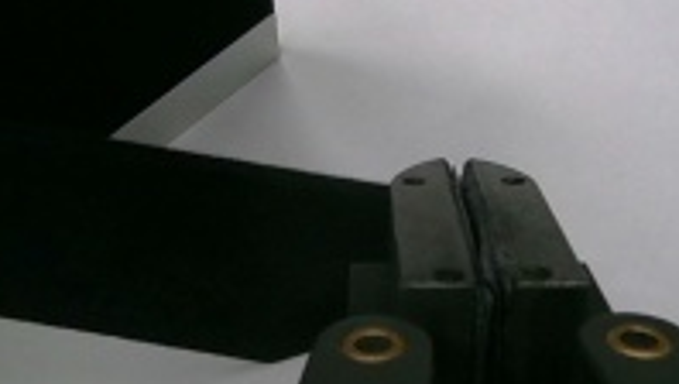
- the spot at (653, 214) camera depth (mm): 196
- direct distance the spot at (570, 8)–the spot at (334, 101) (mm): 79
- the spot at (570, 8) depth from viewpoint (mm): 224
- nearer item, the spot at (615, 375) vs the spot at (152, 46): spot at (615, 375)
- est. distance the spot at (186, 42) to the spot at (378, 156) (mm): 60
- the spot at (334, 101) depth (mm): 220
